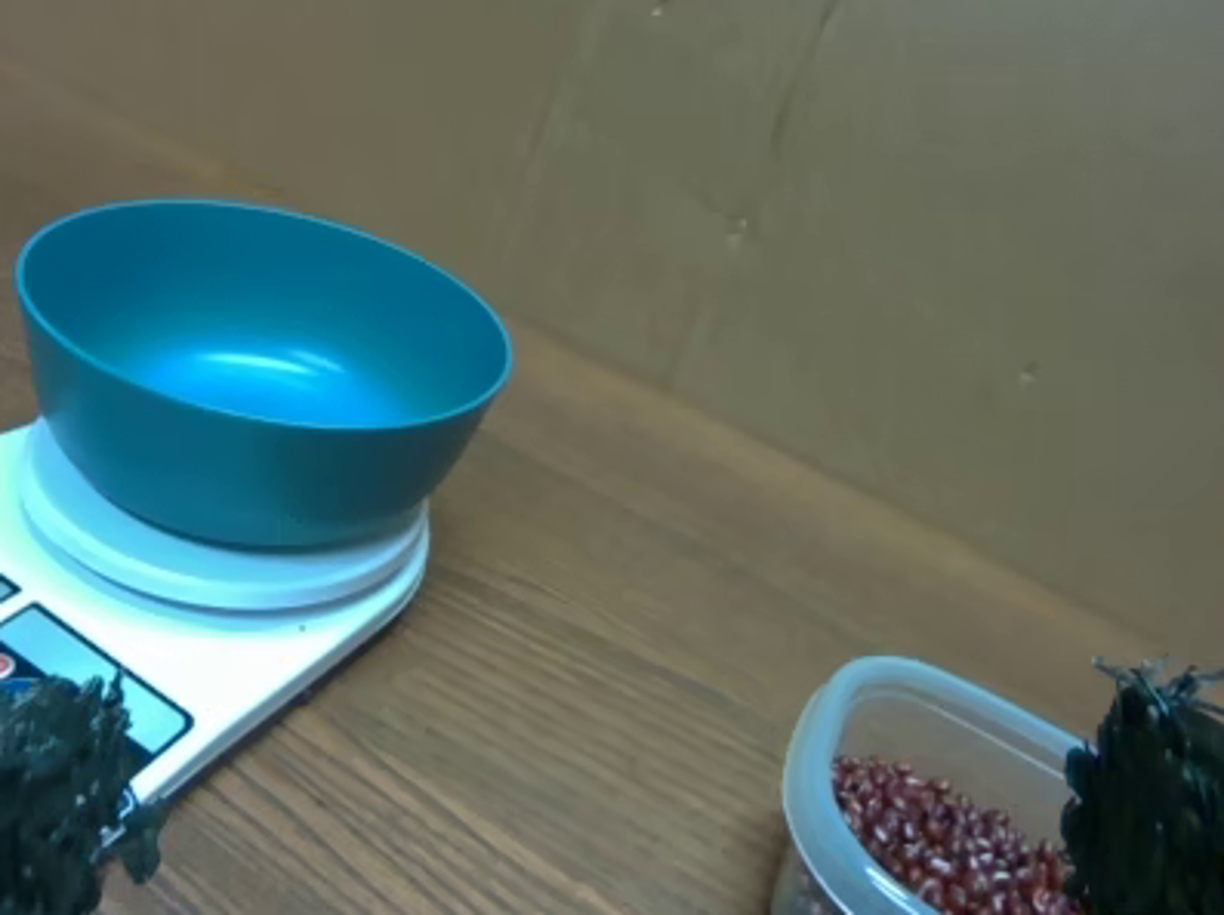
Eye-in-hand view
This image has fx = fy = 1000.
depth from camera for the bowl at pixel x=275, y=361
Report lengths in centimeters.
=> 42.1 centimeters
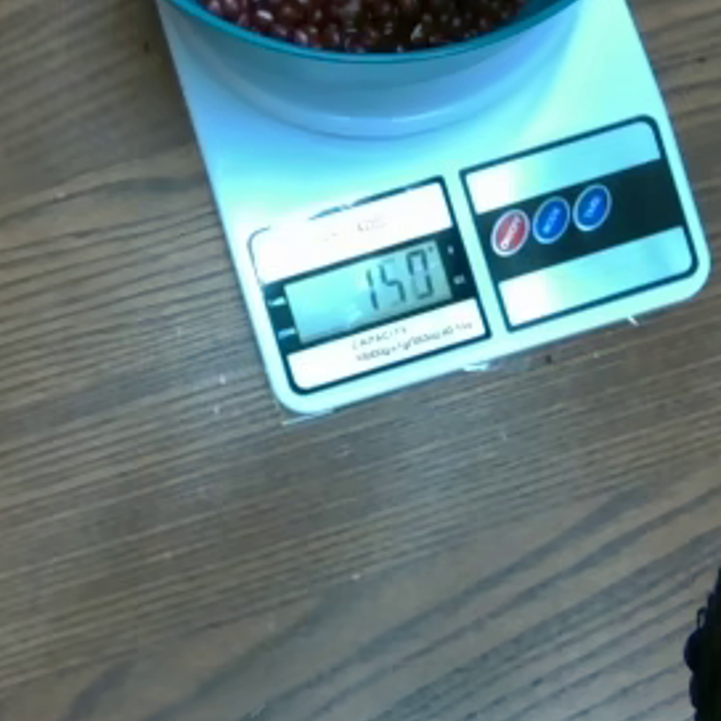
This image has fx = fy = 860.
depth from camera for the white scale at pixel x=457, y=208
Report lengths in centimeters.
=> 28.4 centimeters
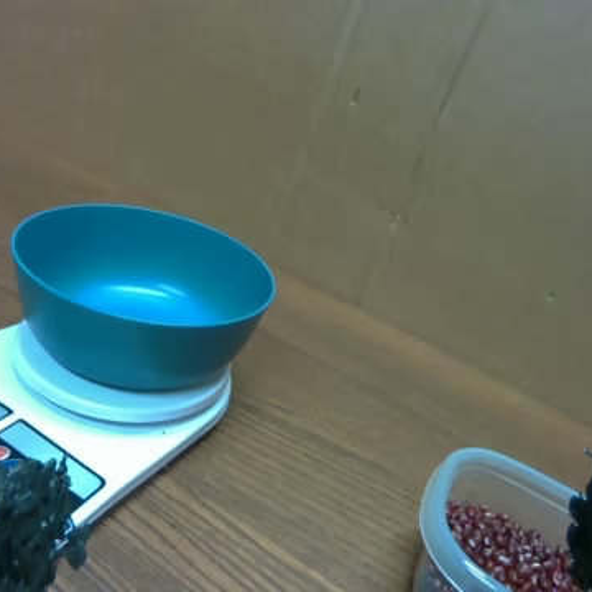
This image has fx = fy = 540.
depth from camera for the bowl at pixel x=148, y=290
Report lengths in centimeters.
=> 42.1 centimeters
